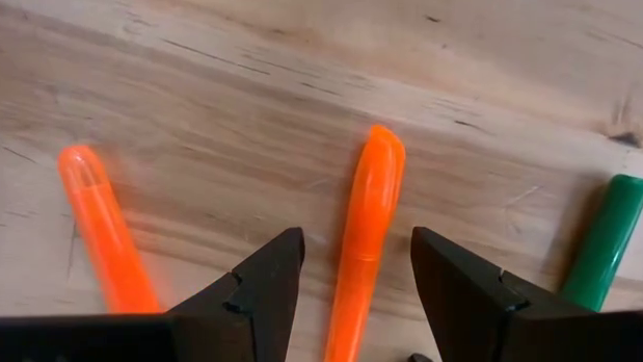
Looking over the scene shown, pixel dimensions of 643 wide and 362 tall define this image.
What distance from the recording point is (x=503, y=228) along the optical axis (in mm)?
108

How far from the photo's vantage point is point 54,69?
8.8 cm

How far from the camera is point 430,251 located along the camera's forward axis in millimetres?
88

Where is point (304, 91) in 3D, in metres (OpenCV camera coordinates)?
(-0.005, -0.025, 0.094)

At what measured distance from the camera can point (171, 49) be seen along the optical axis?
0.089 meters

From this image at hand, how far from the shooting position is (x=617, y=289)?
0.380 feet

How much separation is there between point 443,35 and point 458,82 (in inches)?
0.54

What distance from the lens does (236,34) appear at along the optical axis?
0.089 m

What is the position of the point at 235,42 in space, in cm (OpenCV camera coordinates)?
(-2.3, -3.7, 9.0)

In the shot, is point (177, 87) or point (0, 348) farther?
point (177, 87)

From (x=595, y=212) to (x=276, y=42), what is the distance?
4.55 inches

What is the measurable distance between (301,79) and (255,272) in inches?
2.06

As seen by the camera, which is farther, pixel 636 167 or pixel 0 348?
pixel 636 167

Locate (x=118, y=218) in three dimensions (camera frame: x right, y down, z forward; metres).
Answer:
(-0.057, 0.011, 0.095)

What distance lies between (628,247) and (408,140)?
0.290 feet

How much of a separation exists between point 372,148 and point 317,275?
0.043 m

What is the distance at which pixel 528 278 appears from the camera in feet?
0.368

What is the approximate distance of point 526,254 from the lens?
110 mm

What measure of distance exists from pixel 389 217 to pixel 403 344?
0.048m

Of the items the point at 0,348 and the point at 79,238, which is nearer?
the point at 0,348

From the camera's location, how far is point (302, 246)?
0.101 metres
